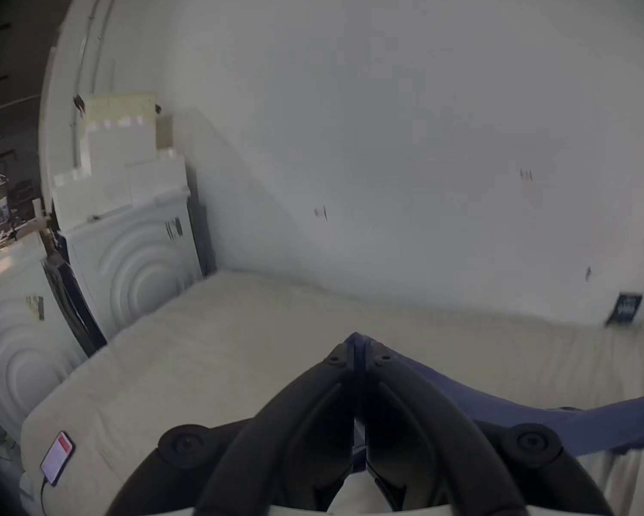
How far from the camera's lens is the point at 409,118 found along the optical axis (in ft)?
1.93

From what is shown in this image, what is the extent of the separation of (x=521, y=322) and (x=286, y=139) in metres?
1.00

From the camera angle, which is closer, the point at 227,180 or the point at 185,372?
the point at 185,372

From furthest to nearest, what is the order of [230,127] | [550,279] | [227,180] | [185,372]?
[227,180] → [230,127] → [550,279] → [185,372]

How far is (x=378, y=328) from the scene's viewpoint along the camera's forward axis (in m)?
0.65

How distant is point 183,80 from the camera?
0.89 metres

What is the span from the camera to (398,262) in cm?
78.2

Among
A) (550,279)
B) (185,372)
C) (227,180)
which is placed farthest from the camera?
(227,180)

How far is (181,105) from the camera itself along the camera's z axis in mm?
951

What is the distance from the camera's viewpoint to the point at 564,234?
1.602ft

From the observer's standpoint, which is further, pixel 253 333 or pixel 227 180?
pixel 227 180

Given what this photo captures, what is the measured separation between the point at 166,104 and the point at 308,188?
1026 millimetres

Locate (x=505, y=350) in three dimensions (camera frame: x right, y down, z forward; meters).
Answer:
(0.480, 0.260, 0.501)

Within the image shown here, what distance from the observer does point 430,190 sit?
0.65 metres

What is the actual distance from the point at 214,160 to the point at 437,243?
962 mm

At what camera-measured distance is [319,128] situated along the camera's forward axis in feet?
2.36

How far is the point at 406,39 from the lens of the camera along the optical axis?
48.5 centimetres

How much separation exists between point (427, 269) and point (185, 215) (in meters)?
0.99

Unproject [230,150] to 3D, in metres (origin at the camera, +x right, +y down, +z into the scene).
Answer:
(-0.391, -0.433, 0.912)

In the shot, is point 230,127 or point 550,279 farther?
point 230,127

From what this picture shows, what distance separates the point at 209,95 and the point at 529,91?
1.19m

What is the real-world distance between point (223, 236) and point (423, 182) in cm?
91.3

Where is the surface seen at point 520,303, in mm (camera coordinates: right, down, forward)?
(663, 167, 632)
